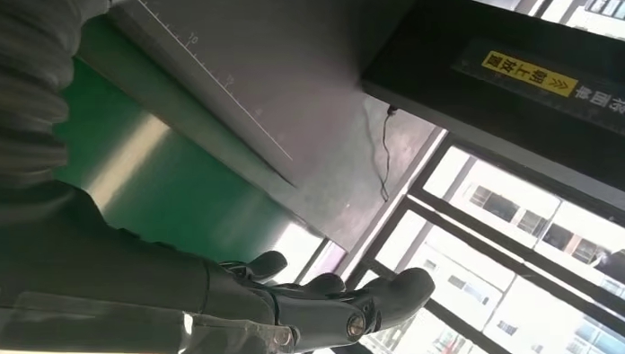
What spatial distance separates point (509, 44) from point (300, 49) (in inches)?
8.06

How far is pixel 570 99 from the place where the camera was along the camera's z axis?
341 millimetres

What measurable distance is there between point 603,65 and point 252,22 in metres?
0.301

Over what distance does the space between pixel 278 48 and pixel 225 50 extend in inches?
2.10

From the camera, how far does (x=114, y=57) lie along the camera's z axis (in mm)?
256

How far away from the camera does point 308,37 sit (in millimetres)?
344

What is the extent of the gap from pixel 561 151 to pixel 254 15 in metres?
0.276

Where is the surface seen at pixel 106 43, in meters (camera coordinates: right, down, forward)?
(-0.124, -0.080, 0.247)

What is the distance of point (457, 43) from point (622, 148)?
0.179 m

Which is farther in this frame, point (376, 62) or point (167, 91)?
point (376, 62)

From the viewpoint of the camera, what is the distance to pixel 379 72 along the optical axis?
43.4cm

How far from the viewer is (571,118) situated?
1.108 feet

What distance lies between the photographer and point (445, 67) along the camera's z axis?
401 mm

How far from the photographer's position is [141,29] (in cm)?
24.0

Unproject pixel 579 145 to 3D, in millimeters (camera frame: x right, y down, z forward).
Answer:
(228, -27, 330)

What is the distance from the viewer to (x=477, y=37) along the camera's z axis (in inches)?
15.57

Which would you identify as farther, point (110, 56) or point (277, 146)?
point (277, 146)

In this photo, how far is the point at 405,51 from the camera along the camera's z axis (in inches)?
16.84

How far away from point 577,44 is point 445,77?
0.388 feet

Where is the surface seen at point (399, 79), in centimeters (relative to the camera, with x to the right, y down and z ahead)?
(9.2, -10.3, 42.1)

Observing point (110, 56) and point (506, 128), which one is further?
point (506, 128)
